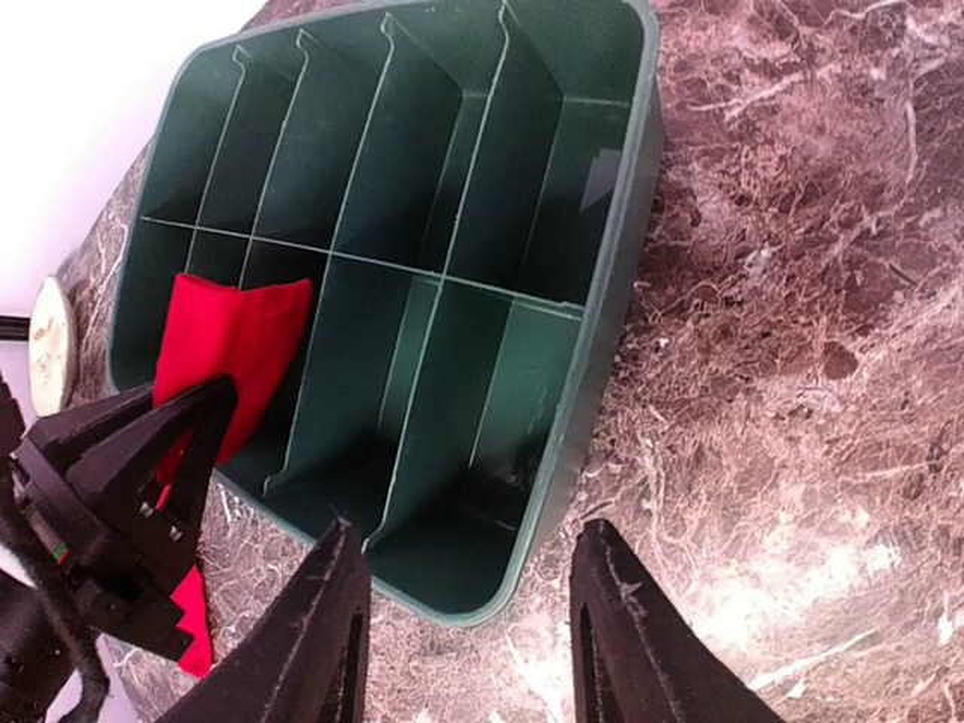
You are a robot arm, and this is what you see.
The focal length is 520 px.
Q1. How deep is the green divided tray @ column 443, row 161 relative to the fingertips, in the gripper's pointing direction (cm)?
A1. Approximately 22.3 cm.

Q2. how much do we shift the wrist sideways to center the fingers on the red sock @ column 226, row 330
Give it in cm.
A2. Left 8.9 cm.

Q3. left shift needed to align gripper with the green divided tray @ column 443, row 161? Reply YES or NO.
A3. YES.

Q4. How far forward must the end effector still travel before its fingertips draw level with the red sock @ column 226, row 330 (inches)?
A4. Approximately 3.9 in.

